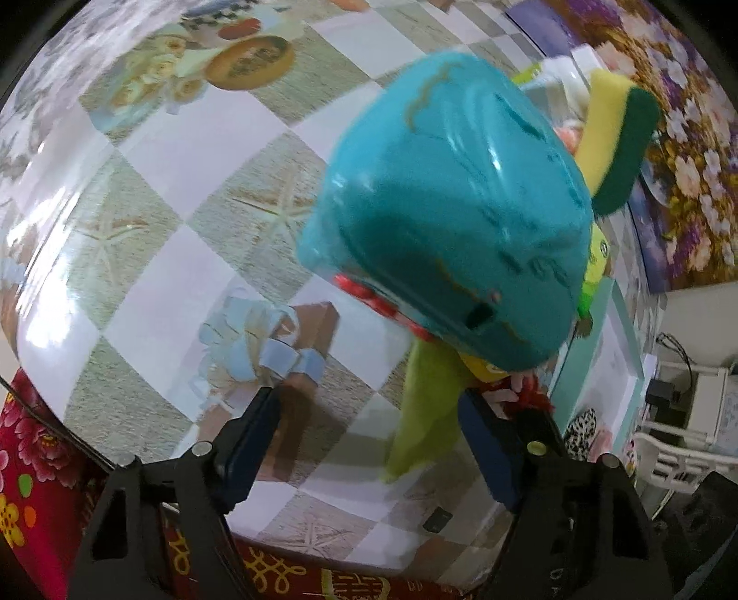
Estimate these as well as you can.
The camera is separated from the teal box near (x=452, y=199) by 4.6 centimetres.
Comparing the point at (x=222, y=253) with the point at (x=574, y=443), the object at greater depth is the point at (x=574, y=443).
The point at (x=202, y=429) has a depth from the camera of 10.5 centimetres.
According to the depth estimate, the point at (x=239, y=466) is 6.9 centimetres from the camera.
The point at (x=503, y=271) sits 5.2 centimetres from the camera.
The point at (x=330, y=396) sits 12.9 centimetres from the camera.
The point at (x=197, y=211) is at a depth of 10.0 centimetres.
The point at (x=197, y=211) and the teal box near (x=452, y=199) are 10.7 centimetres apart.
